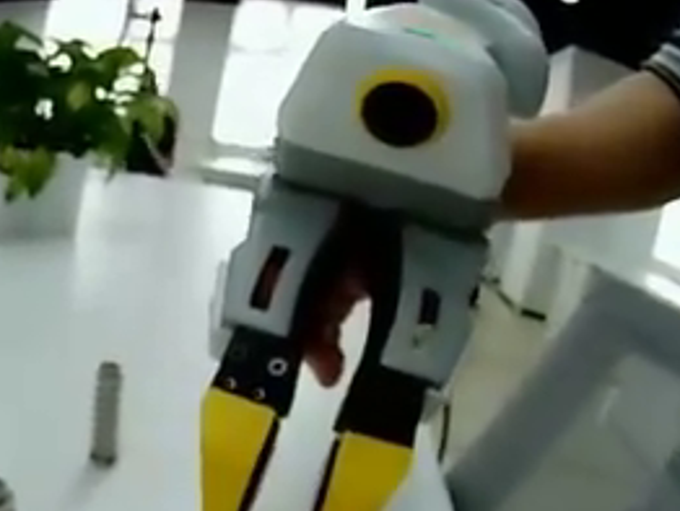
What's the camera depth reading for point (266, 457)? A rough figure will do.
143 millimetres
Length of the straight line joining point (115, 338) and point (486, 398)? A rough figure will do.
2432 millimetres
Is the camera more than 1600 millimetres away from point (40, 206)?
nope
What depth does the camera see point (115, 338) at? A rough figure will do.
435 millimetres
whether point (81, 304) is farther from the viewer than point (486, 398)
nope
